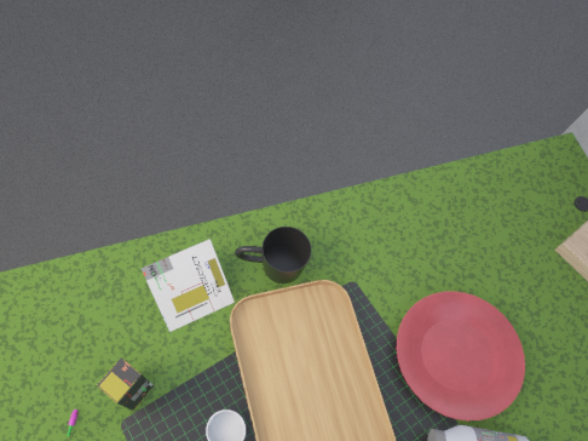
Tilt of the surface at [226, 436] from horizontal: 0°
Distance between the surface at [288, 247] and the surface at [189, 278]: 16 centimetres
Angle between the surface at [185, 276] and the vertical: 50°
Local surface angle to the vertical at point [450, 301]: 74°
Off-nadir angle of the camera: 27°
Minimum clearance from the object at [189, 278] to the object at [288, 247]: 3 centimetres
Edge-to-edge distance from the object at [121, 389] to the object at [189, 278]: 7 centimetres
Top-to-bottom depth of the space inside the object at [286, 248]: 6 centimetres
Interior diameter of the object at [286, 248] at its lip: 7 centimetres
